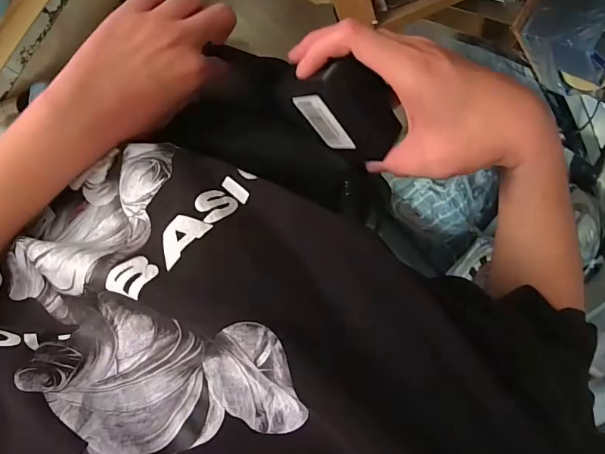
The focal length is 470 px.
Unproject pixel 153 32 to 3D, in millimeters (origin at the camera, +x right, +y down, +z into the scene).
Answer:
(-98, -133, 284)

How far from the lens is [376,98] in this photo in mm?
323

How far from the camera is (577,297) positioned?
0.327 metres

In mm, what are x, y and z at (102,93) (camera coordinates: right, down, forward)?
(-126, -85, 267)

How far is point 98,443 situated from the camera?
169 mm

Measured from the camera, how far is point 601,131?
0.820 meters

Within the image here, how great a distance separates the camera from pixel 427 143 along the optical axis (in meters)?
0.282

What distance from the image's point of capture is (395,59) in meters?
0.265

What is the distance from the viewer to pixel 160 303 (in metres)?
0.204

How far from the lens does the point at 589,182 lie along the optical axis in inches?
48.02

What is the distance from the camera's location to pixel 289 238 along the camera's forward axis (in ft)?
0.767
